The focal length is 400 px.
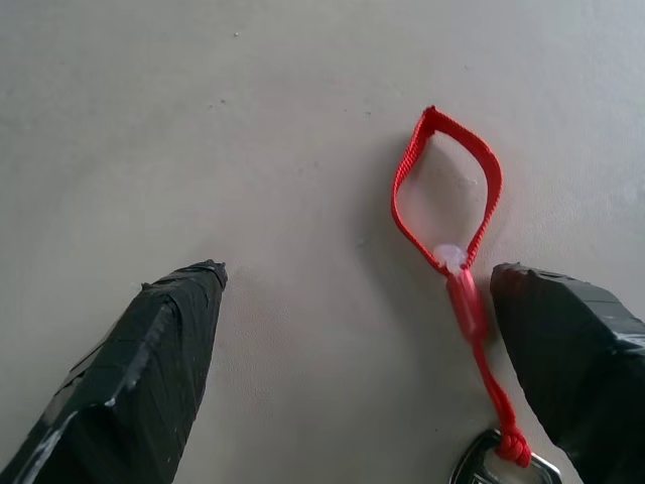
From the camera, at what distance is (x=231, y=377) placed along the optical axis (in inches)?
4.04

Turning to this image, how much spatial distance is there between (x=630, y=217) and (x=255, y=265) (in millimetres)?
110

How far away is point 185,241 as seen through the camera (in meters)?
0.121

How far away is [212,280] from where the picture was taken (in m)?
0.091

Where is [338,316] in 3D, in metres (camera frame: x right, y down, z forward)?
(0.006, 0.020, 0.108)

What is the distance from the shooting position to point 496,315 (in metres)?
0.099

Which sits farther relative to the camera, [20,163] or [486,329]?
[20,163]

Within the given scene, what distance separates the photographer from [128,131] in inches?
5.45

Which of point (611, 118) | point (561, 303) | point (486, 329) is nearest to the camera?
point (561, 303)

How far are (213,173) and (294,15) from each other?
0.074 meters

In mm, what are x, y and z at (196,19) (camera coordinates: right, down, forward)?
(-48, -88, 157)

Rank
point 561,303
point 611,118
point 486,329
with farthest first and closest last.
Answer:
1. point 611,118
2. point 486,329
3. point 561,303

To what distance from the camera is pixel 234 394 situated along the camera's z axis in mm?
101

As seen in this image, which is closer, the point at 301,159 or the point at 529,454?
the point at 529,454

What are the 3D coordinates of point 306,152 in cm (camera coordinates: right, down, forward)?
(-0.3, -2.9, 13.0)

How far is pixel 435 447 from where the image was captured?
0.093m

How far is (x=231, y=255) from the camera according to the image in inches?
4.65

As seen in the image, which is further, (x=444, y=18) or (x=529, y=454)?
(x=444, y=18)

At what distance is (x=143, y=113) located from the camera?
0.141m

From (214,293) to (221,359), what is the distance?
0.078ft

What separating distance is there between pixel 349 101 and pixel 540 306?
0.090 meters

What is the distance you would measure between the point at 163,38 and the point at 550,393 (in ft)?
0.559

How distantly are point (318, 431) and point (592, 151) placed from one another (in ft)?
0.383
